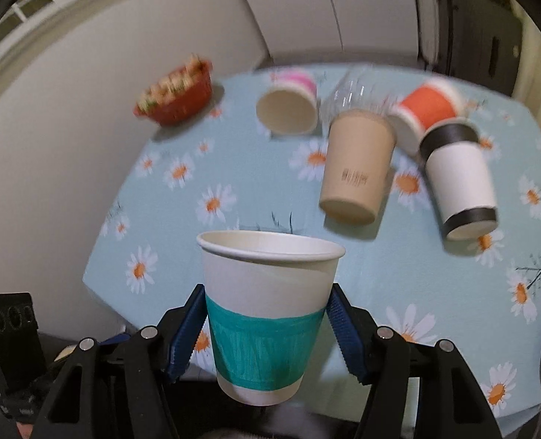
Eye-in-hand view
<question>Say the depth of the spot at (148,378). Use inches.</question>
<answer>Around 1.9 inches.</answer>
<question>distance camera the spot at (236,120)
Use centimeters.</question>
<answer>I'd say 33.5 centimeters.</answer>
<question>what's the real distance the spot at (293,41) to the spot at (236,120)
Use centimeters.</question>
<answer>They're about 135.2 centimeters apart.</answer>
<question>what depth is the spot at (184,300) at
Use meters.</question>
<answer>Close to 0.216 meters.</answer>
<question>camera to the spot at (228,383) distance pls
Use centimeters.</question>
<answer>I'd estimate 9.5 centimeters.</answer>
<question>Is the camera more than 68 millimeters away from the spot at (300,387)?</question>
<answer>yes</answer>
